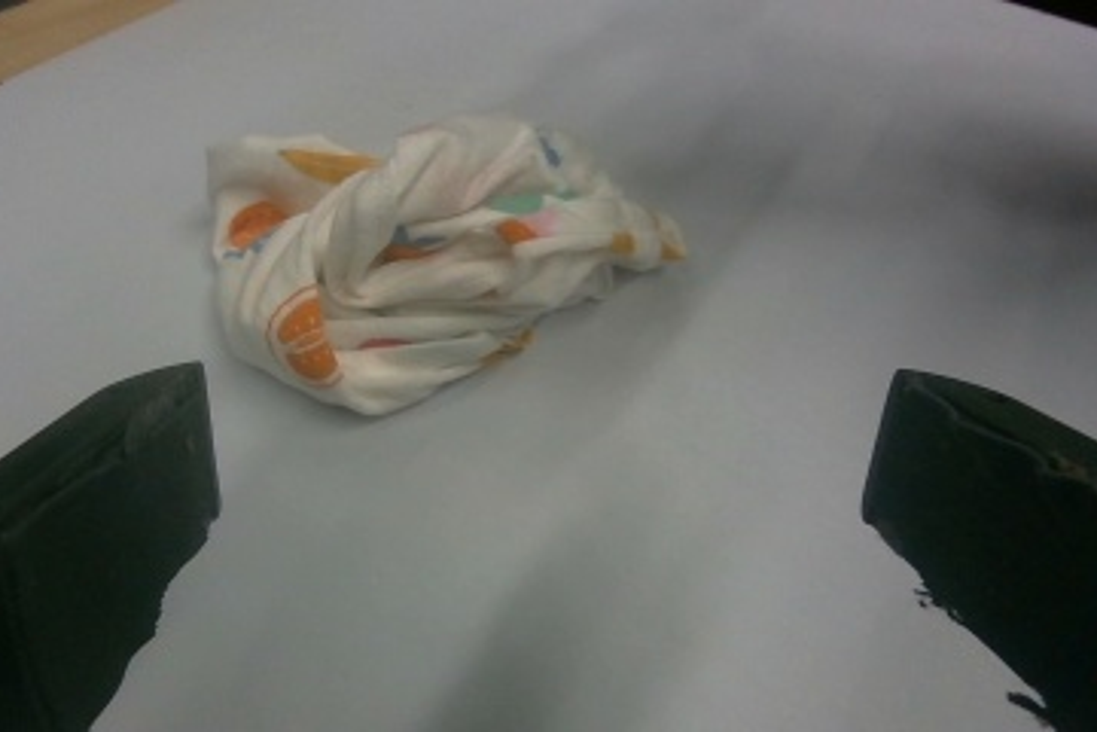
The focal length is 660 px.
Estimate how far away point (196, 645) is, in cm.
16.1
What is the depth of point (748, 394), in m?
0.213
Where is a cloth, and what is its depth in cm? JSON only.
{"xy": [400, 260], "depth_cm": 19.0}
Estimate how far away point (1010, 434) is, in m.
0.067
